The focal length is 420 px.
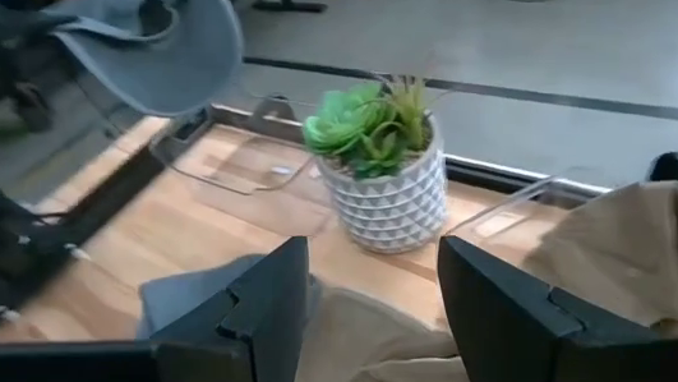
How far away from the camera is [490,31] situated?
2.26m

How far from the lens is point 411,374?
337 mm

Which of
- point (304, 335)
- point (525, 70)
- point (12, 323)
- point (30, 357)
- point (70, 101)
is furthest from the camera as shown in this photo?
point (70, 101)

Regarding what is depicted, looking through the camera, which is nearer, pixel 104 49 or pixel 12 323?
pixel 104 49

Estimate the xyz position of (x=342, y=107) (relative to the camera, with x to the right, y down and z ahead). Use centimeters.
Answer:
(0.4, -8.6, 42.7)

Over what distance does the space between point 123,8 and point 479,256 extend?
19.59 inches

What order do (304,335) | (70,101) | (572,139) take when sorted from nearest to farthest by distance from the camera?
(304,335)
(572,139)
(70,101)

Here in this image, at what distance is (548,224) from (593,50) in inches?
74.62

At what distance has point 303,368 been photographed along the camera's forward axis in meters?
0.40

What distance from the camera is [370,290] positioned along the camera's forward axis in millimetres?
446

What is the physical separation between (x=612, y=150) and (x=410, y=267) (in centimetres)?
140.4

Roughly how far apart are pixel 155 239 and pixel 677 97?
1902 millimetres

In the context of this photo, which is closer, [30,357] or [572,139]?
[30,357]

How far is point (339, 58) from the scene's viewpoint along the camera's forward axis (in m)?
2.47

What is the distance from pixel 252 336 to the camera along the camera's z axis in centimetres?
6.0

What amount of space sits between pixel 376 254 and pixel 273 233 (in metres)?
0.14

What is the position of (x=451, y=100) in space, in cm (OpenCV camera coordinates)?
(52.5, -42.5, 192.7)

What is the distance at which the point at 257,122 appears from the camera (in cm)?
69.6

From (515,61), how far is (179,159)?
1816mm

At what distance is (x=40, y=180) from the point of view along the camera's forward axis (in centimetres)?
246.4

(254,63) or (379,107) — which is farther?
(254,63)

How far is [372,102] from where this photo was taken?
414 mm

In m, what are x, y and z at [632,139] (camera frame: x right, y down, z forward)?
(1.075, -0.188, 1.498)
